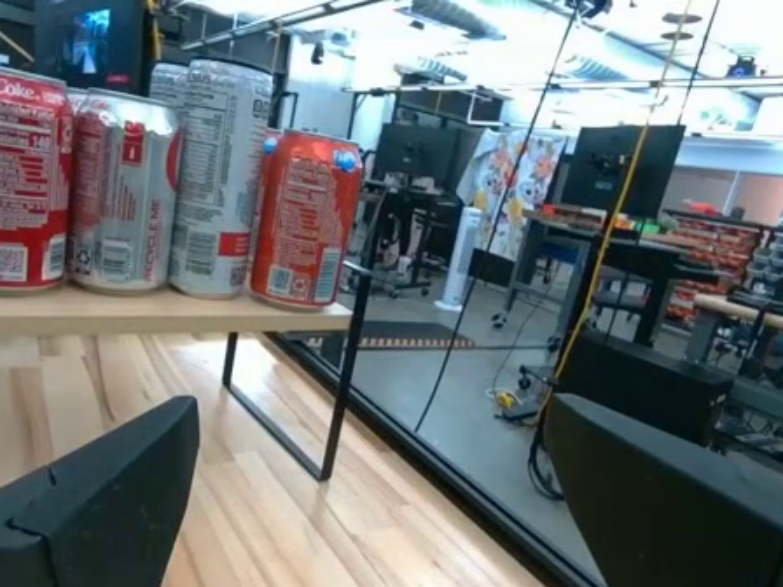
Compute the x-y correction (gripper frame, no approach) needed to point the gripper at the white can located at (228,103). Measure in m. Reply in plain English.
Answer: To center the white can located at (228,103) on the tool axis, the gripper moves 0.074m left and 0.057m up.
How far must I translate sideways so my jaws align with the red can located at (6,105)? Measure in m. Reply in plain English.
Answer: Lining my fingers up with the red can located at (6,105) takes a sideways move of 0.181m left.
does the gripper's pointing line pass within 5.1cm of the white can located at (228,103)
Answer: No.
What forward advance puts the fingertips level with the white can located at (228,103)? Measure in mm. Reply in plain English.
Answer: Along where the gripper points, the separation between its tips and the white can located at (228,103) is 286mm.
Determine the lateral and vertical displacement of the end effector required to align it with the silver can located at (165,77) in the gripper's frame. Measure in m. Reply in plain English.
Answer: To center the silver can located at (165,77) on the tool axis, the gripper moves 0.123m left and 0.074m up.
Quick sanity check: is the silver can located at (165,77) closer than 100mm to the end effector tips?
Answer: No.
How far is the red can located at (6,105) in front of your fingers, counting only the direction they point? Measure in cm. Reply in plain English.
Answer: The axial distance from the jaws to the red can located at (6,105) is 22.2cm.
